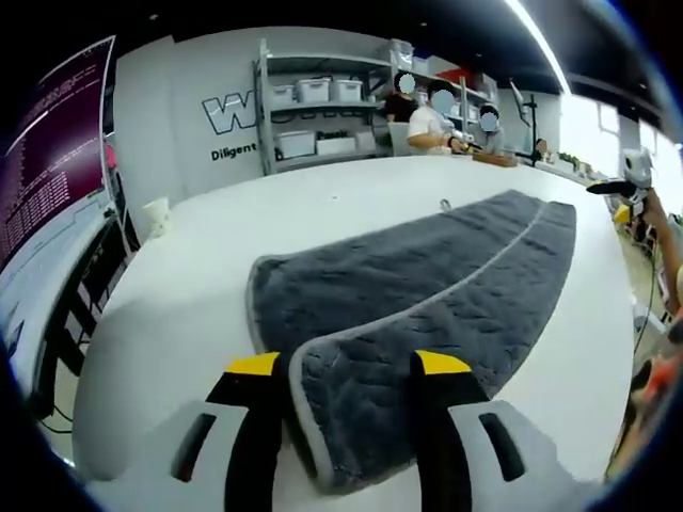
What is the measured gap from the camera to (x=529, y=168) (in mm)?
1215

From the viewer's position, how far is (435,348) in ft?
0.460

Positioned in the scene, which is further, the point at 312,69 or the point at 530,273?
the point at 312,69

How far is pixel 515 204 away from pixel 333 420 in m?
0.549

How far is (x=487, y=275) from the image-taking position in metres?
0.205

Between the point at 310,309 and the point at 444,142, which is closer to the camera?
the point at 310,309

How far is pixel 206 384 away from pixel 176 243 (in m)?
0.357

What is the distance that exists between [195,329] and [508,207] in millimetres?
566

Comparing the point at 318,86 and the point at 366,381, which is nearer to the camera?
the point at 366,381

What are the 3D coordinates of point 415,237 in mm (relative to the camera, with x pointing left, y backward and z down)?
(-92, -290, -25)

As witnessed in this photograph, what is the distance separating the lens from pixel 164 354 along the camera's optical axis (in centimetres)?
14.2

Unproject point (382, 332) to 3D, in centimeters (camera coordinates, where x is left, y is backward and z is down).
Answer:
(-2.6, -15.7, 5.5)

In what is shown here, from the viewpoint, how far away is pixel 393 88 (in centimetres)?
193.1

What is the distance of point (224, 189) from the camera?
808mm

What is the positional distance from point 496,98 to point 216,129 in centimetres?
541.9

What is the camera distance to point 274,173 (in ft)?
6.474

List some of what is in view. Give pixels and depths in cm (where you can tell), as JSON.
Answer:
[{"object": "large screen", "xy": [48, 171]}, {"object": "white table", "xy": [181, 309], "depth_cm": 19.6}, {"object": "grey quilted towel", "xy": [427, 277], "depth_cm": 21.2}, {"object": "paper cup", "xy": [157, 217], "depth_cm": 39.7}]

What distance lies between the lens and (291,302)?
0.637 feet
